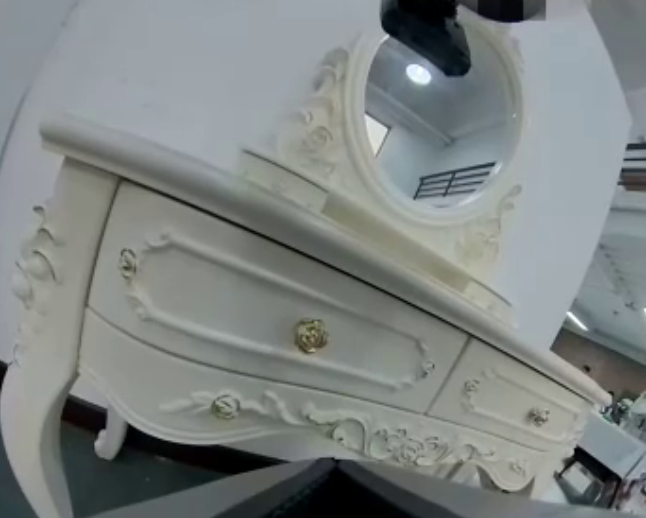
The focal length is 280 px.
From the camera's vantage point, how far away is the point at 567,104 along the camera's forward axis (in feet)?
2.58

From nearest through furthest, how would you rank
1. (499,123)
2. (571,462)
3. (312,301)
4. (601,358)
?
1. (312,301)
2. (499,123)
3. (571,462)
4. (601,358)

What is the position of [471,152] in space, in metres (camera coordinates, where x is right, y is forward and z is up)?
(0.407, 0.750, 0.313)

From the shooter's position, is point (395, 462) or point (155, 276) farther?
point (395, 462)

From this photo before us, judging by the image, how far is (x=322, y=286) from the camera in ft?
0.81

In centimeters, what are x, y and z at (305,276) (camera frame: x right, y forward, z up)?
(-1.5, 24.0, -1.5)

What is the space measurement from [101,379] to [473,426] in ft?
1.52

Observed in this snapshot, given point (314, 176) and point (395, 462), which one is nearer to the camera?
point (395, 462)

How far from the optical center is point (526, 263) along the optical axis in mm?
803

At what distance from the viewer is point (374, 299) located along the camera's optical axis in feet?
0.88

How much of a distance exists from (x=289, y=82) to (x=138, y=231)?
1.826ft

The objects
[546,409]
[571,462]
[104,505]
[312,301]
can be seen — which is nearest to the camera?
[312,301]

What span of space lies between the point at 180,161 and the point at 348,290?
6.72 inches

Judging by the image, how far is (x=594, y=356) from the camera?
13.810 feet

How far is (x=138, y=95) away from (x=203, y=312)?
0.63m

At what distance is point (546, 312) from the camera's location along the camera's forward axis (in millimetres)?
884

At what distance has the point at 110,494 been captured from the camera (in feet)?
1.51

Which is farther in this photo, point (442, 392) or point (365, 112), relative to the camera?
point (365, 112)

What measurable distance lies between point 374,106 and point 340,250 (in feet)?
1.89

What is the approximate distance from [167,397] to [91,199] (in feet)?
0.61

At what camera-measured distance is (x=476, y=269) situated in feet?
2.44

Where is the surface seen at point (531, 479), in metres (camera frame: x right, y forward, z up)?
(0.450, 0.404, -0.447)

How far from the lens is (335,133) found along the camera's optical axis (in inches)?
24.60
